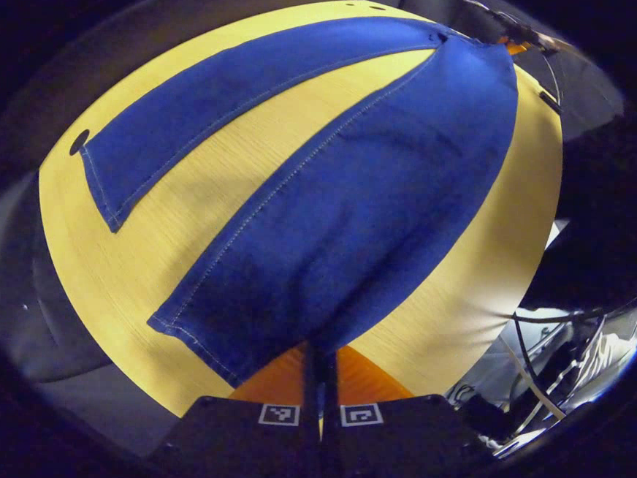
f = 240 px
Operator: how far is the yellow wooden table @ [206, 191] from pixel [370, 395] in real life
In cm, please. No need to be exact.
Robot: 18 centimetres.
Operator: From where this photo was taken, how far away is the yellow wooden table @ [206, 191] in cm? No need to be exact.
Robot: 16 centimetres.
Operator: For this image, determine the depth of pixel [370, 395]. In cm, please. No need to be exact.
Robot: 7 centimetres.
Operator: I want to know how far pixel [418, 343] is from the camera. In cm, please. No need to be exact.
Robot: 16 centimetres.
Operator: Can you tell if pixel [372, 219] is more than 30 centimetres away from the camera? True or false?
Robot: False.
Operator: Where along the depth axis is pixel [256, 237], counting from the camera in cm? No need to be exact.
Robot: 16 centimetres.
